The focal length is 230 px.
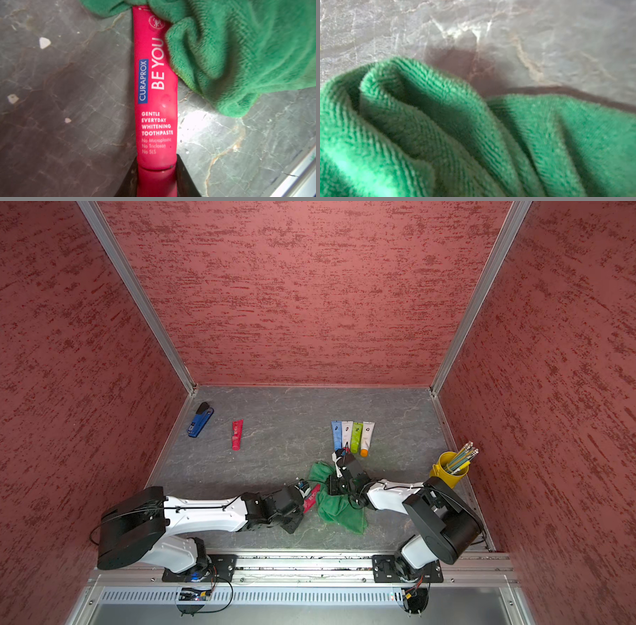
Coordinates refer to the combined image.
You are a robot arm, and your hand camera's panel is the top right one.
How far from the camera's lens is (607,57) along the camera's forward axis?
9.9 cm

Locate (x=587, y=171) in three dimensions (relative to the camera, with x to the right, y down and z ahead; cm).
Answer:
(3.8, 2.5, 8.4)

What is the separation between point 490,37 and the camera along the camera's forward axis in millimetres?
118

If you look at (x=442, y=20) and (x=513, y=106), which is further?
(x=442, y=20)

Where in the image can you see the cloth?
(480, 190)

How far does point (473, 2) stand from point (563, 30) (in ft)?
0.157

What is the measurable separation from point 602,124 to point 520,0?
65 mm

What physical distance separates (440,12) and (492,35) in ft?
0.117

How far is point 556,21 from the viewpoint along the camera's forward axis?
0.109 metres

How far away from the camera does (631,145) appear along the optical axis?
3.21 inches

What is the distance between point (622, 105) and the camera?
93 mm

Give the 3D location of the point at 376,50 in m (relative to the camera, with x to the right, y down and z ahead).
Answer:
(-0.066, -0.028, 0.143)

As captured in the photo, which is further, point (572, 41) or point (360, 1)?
point (360, 1)

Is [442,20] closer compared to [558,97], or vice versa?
[558,97]

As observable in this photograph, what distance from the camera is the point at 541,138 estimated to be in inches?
3.38

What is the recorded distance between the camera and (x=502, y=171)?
0.074m

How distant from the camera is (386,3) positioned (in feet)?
0.488
